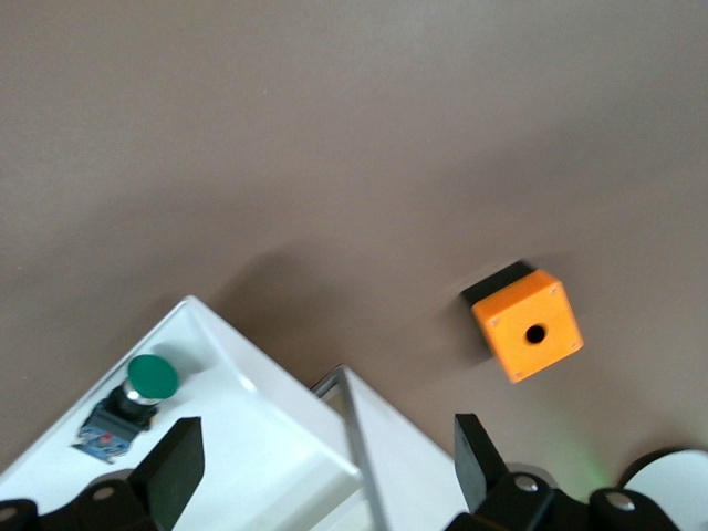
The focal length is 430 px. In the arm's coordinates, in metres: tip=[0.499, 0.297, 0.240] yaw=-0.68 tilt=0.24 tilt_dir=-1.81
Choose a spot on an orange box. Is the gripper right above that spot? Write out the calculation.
Orange box: at (529, 325)
Spot straight below the gripper: (313, 246)
Gap right in the picture ≈ 0.185 m
Gap up in the picture ≈ -0.063 m
Picture right, in the arm's axes = (cos(yaw), sin(yaw)) = (cos(-0.68), sin(-0.68)) = (0.778, -0.629)
Picture up, in the arm's axes = (-sin(yaw), cos(yaw)) = (0.629, 0.778)
Move = gap right · picture right + gap up · picture up = 0.185 · (0.778, -0.629) + (-0.063) · (0.629, 0.778) = (0.104, -0.165) m
Target = tip + move = (0.499, 0.297) + (0.104, -0.165) = (0.603, 0.132) m
Distance to move = √(0.104² + (-0.165)²) = 0.195 m
Lined up (within 0.02 m)? 0.195 ≥ 0.02, so no
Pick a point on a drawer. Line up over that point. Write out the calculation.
Drawer: at (238, 443)
Spot straight below the gripper: (313, 246)
Gap right in the picture ≈ -0.070 m
Gap up in the picture ≈ -0.140 m
Picture right, in the arm's axes = (cos(yaw), sin(yaw)) = (cos(-0.68), sin(-0.68)) = (0.778, -0.629)
Picture up, in the arm's axes = (-sin(yaw), cos(yaw)) = (0.629, 0.778)
Move = gap right · picture right + gap up · picture up = -0.070 · (0.778, -0.629) + (-0.140) · (0.629, 0.778) = (-0.143, -0.065) m
Target = tip + move = (0.499, 0.297) + (-0.143, -0.065) = (0.356, 0.232) m
Distance to move = √((-0.143)² + (-0.065)²) = 0.157 m
Already lined up (within 0.02 m)? 0.157 ≥ 0.02, so no
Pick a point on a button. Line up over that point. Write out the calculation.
Button: at (135, 395)
Spot straight below the gripper: (313, 246)
Gap right in the picture ≈ -0.125 m
Gap up in the picture ≈ -0.063 m
Picture right, in the arm's axes = (cos(yaw), sin(yaw)) = (cos(-0.68), sin(-0.68)) = (0.778, -0.629)
Picture up, in the arm's axes = (-sin(yaw), cos(yaw)) = (0.629, 0.778)
Move = gap right · picture right + gap up · picture up = -0.125 · (0.778, -0.629) + (-0.063) · (0.629, 0.778) = (-0.137, 0.030) m
Target = tip + move = (0.499, 0.297) + (-0.137, 0.030) = (0.362, 0.327) m
Distance to move = √((-0.137)² + 0.030²) = 0.140 m
Already lined up (within 0.02 m)? 0.140 ≥ 0.02, so no
